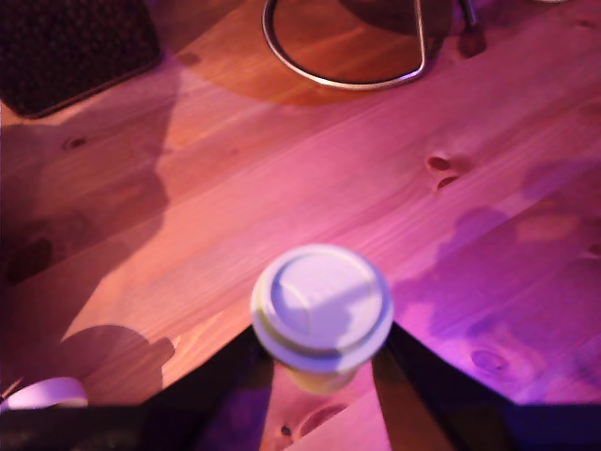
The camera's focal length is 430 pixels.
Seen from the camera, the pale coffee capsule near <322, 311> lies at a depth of nine centimetres.
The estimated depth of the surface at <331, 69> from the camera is thirty-nine centimetres.
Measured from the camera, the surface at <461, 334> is twenty-eight centimetres away.
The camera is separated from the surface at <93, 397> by twenty-seven centimetres.
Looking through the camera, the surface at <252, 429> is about ten centimetres away.
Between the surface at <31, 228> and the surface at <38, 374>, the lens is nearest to the surface at <38, 374>.
